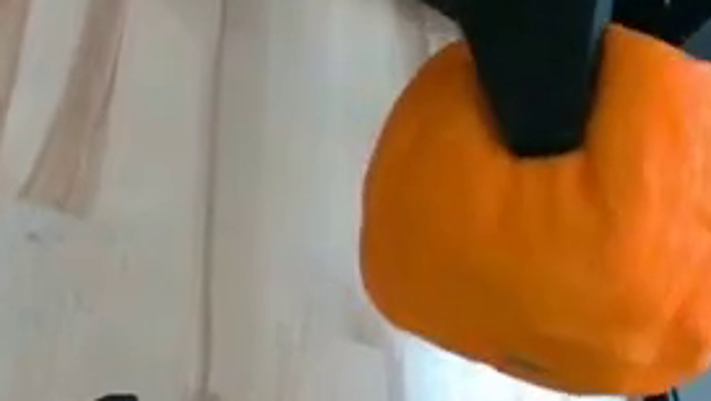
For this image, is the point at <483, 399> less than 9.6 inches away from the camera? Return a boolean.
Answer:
False
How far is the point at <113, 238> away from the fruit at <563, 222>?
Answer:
11.1 inches.
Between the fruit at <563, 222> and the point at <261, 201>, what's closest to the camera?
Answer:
The fruit at <563, 222>.
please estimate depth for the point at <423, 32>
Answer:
24.7 inches.
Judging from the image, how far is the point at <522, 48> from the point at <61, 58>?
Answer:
12.4 inches.
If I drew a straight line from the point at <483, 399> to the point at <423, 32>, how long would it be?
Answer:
11.0 inches.
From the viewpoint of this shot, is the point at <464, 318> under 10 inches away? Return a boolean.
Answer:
True
